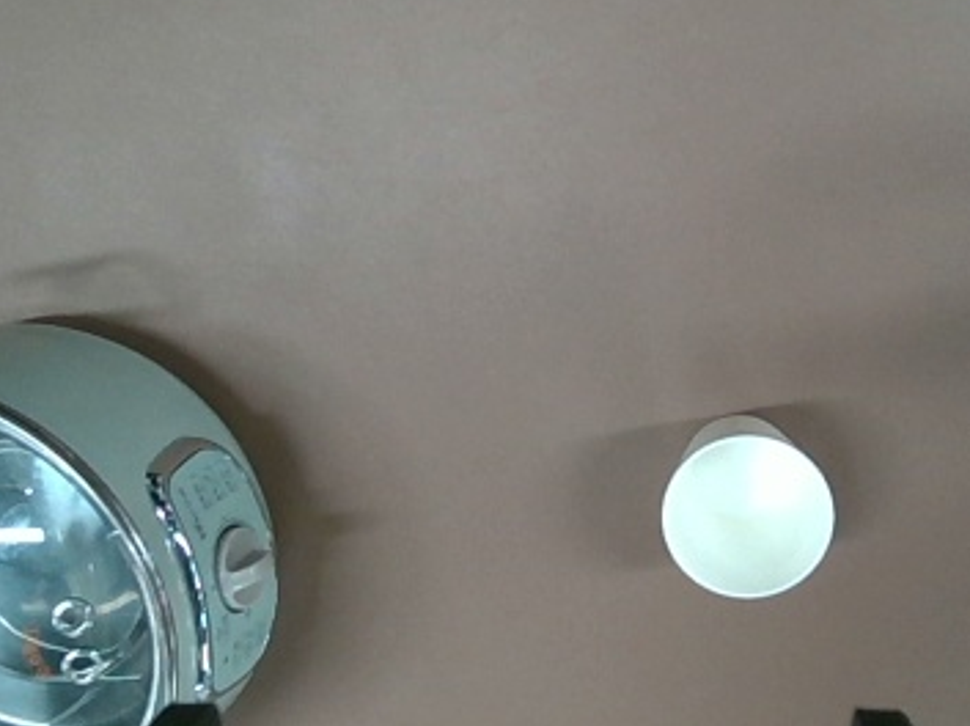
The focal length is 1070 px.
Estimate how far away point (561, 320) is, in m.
0.554
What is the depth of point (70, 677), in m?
0.520
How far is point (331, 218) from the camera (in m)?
0.552
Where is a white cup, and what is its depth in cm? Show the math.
Location: (748, 515)
Opposite edges: (685, 454), (807, 577)
Size in the image = sqrt((807 - 685)**2 + (577 - 454)**2) = 173 px
True size ~ 7.9 cm
Depth = focal length * true size / size in the image = 1070 * 7.9 / 173 = 48.9 cm
